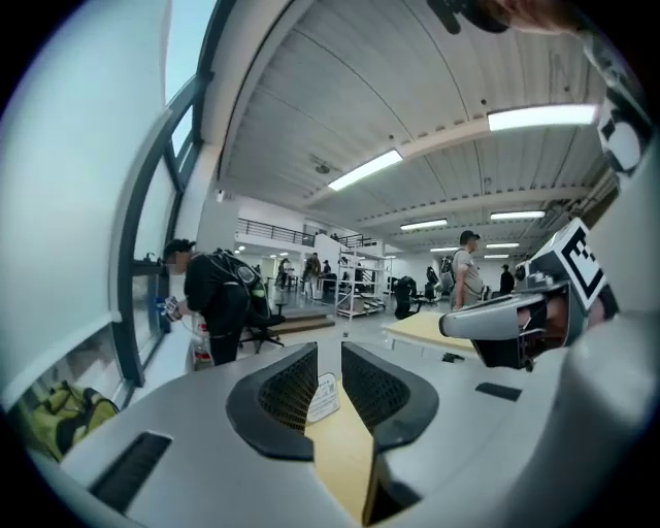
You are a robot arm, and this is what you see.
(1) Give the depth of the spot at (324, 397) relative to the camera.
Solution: About 1.2 ft from the camera.
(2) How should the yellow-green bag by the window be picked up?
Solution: Grip it firmly by a strap or handle if one can be reached, and lift it gently.
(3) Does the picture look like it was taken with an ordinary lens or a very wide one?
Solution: It looks like a very wide fisheye lens, as straight lines bend and the corners are dark.
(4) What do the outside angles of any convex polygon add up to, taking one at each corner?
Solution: They always add up to 360 degrees.
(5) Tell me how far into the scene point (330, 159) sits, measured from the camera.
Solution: 6.9 ft.
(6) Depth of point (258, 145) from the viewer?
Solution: Its depth is about 5.9 ft.
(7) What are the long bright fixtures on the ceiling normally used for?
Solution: They are lights used to brighten the room.
